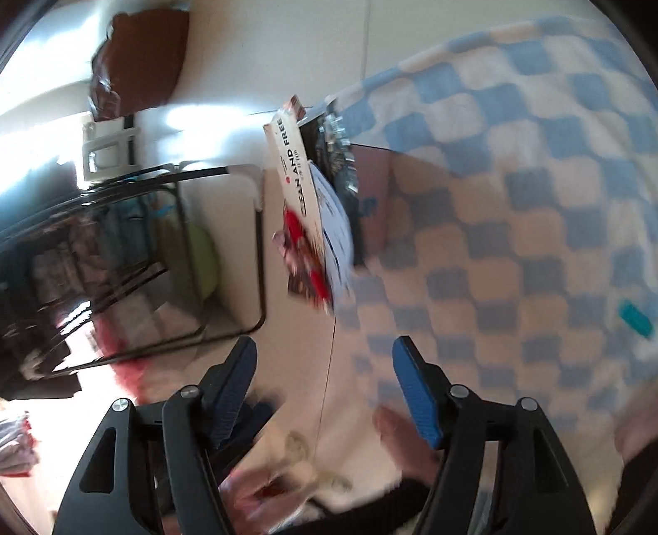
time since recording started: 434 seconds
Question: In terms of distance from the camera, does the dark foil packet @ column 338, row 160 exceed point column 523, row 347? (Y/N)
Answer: N

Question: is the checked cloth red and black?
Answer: no, it's blue and white.

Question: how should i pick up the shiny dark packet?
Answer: pinch it gently by an edge so you don't crush it or knock the things next to it.

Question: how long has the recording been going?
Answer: it's been going for 434 seconds.

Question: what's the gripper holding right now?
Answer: nothing that i can see

